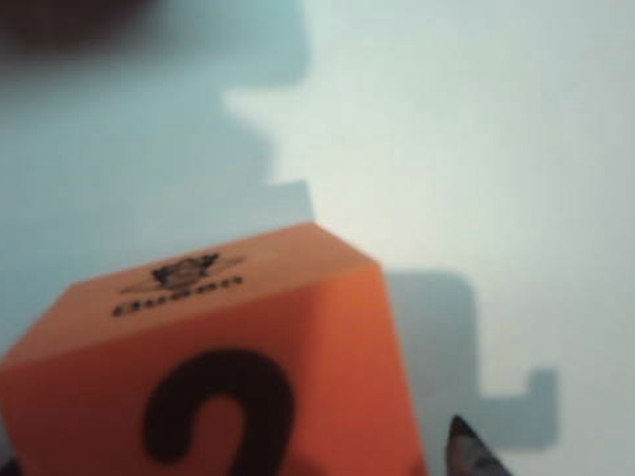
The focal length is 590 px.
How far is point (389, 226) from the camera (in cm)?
13.1
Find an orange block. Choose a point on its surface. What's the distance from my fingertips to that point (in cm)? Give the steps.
Where the fingertips would meet: at (263, 437), depth ≈ 9.5 cm
Orange block: at (226, 378), depth ≈ 7.2 cm
Forward = object depth − fingertip depth = 7.2 − 9.5 = -2.3 cm
Right of the fingertips ≈ -0.2 cm
Down from the fingertips ≈ -1.6 cm
Straight-line distance = √(forward² + right² + down²) = √((-2.3)² + (-0.2)² + (-1.6)²) = 2.8 cm
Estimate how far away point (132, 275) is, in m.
0.12
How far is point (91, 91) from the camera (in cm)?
12.5
